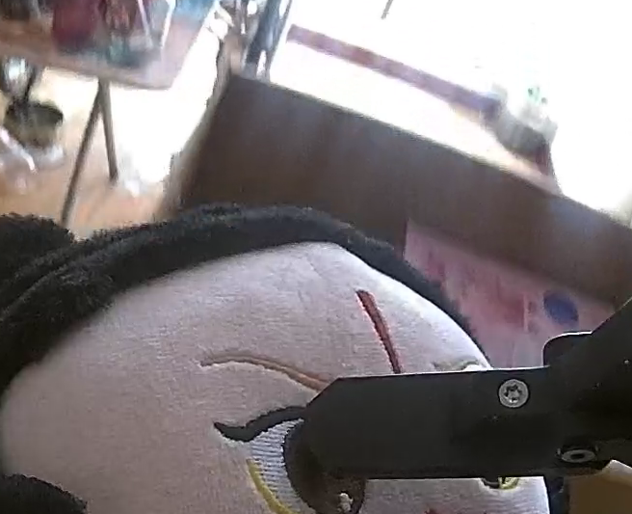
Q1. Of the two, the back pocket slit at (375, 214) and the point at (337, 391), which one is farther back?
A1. no back pocket slit in this image

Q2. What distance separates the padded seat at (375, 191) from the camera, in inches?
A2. padded seat not visible

